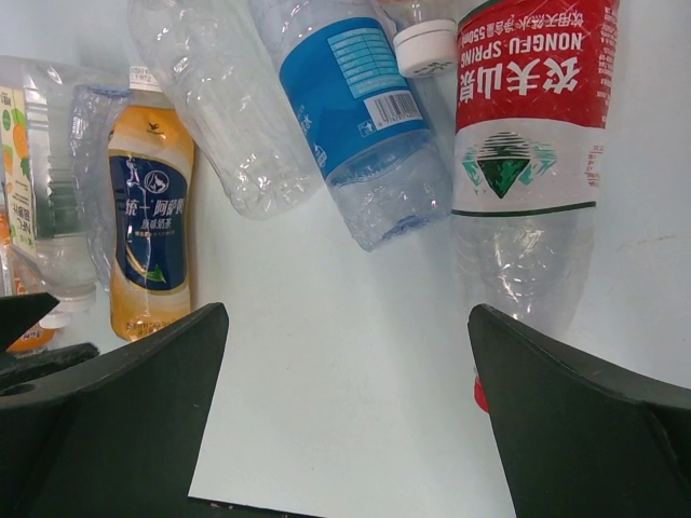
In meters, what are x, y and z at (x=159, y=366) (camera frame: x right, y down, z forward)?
(-0.045, 0.024, 0.098)

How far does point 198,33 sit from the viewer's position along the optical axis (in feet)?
0.997

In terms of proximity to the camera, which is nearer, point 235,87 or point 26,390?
point 26,390

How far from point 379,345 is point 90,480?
0.230 meters

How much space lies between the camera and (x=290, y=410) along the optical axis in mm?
352

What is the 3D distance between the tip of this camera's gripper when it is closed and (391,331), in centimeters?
14.3

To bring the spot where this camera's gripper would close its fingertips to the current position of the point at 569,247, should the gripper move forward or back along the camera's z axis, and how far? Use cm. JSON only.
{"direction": "forward", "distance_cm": 2.4}

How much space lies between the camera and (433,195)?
8.10 inches

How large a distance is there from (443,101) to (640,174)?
10.5 centimetres

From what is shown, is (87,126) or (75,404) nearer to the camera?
(75,404)

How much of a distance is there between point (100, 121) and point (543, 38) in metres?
0.325

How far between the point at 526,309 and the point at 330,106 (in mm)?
133

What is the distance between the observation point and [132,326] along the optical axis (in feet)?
1.125

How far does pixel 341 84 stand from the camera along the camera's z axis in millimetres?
203

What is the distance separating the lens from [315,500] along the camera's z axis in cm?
35.6

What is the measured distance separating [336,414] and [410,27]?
265 millimetres

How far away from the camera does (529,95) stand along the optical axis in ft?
0.524

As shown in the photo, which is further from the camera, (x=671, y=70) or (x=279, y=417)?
(x=279, y=417)

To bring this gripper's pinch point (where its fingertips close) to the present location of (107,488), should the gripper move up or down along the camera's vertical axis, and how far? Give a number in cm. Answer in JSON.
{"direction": "down", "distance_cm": 2.6}

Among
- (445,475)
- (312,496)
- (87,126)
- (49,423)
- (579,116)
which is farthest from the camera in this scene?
(312,496)

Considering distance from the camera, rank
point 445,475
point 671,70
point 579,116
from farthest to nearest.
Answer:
point 445,475 > point 671,70 > point 579,116

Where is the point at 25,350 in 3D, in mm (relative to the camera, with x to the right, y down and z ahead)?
(-400, 109, 513)

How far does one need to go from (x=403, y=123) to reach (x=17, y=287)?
512 millimetres

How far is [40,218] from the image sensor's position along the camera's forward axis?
0.356 m

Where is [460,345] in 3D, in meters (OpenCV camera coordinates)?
(0.068, 0.052, 0.261)

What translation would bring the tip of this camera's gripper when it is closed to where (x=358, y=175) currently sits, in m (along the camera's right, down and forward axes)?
(0.005, -0.060, 0.061)

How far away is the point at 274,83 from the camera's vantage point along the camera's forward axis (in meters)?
0.292
